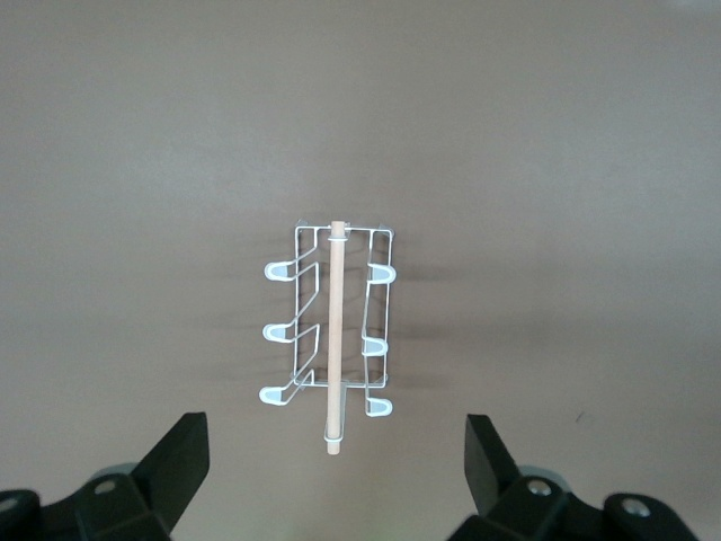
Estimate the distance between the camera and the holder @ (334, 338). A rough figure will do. 452 mm.
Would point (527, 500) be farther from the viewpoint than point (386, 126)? No.
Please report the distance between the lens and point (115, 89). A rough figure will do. 581 mm.
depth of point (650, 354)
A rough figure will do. 637 mm.
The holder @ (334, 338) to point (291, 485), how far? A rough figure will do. 345 mm.
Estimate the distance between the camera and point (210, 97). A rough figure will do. 584 mm.
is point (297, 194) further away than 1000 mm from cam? No.
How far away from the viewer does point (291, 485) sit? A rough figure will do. 667 mm.
